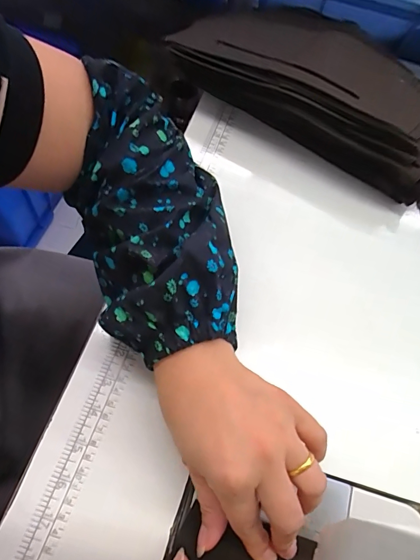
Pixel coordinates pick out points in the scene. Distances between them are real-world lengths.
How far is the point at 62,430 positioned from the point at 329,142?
35.6 cm

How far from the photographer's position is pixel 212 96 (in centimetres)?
42.7

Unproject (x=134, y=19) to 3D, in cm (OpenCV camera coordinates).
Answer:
(-10.4, -35.4, 55.8)

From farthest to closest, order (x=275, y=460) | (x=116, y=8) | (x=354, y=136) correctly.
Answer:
(x=116, y=8) > (x=354, y=136) > (x=275, y=460)

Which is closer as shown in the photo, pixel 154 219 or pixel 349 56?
pixel 154 219

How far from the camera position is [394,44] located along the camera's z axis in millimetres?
506

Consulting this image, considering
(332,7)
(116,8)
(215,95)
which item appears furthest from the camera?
(116,8)

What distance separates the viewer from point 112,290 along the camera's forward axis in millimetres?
307

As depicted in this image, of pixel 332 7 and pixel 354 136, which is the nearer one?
pixel 354 136

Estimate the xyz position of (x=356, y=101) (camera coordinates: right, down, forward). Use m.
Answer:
(0.144, -0.171, 0.380)

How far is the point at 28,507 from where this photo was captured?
236 millimetres

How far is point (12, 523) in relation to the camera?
0.231 meters

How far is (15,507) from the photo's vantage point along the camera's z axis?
0.771ft

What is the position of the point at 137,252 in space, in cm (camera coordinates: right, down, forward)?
(-4.9, -1.7, 25.9)

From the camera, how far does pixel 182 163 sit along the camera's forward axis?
0.309m

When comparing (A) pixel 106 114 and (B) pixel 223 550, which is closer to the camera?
(B) pixel 223 550

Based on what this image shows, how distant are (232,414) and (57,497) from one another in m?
0.140

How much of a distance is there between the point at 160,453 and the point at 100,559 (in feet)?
0.250

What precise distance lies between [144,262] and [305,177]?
231 millimetres

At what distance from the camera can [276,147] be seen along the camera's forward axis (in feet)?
1.384

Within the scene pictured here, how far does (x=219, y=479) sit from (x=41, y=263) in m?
0.405

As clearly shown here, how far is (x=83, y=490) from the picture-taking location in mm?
246

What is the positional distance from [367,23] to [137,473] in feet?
1.884
